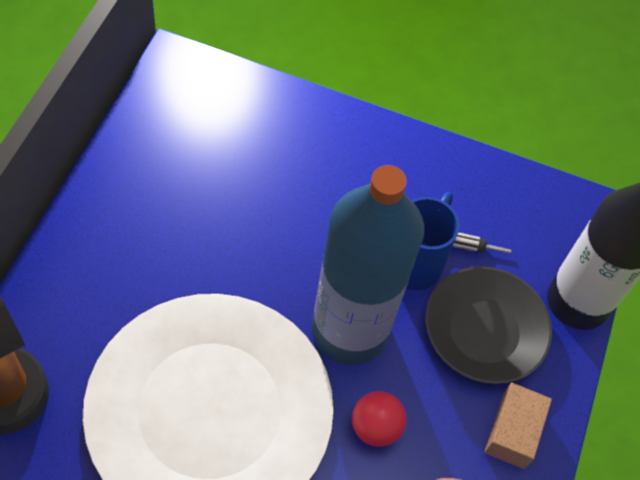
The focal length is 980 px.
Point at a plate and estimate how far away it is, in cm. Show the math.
Location: (488, 325)
Edges: (431, 296), (546, 353)
Size in the image = √((546 - 431)² + (353 - 296)²) = 128 px
Actual size ≈ 14.1 cm
Depth = focal length × actual size / size in the image = 980 × 14.1 / 128 = 108.0 cm
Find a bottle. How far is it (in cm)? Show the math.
Location: (366, 268)
Edges: (325, 250), (408, 278)
Size in the image = √((408 - 325)² + (278 - 250)²) = 88 px
Actual size ≈ 8.4 cm
Depth = focal length × actual size / size in the image = 980 × 8.4 / 88 = 93.5 cm
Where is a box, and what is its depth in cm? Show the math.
Location: (518, 426)
Edges: (506, 461), (530, 390)
Size in the image = √((530 - 506)² + (461 - 390)²) = 75 px
Actual size ≈ 7.9 cm
Depth = focal length × actual size / size in the image = 980 × 7.9 / 75 = 103.2 cm
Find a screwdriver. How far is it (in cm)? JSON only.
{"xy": [475, 244], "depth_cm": 115.6}
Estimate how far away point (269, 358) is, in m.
1.074
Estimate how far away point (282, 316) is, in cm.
109.1
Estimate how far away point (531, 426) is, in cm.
102.7
